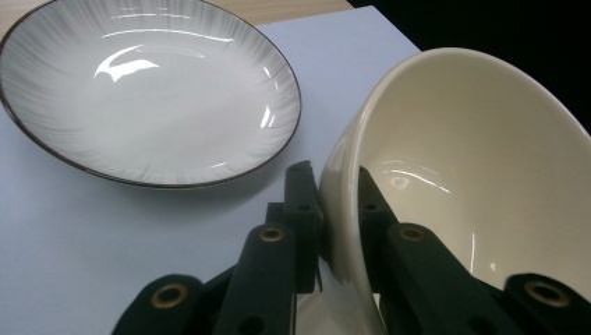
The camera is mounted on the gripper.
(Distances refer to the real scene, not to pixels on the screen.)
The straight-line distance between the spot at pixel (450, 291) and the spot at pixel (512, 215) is 9.0 cm.
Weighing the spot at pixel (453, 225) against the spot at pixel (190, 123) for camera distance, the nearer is the spot at pixel (453, 225).
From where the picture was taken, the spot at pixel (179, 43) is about 24.7 cm away.
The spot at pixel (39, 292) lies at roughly 14.2 cm from the camera.
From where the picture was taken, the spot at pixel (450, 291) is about 5.1 cm away.
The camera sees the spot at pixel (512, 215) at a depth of 11.9 cm.
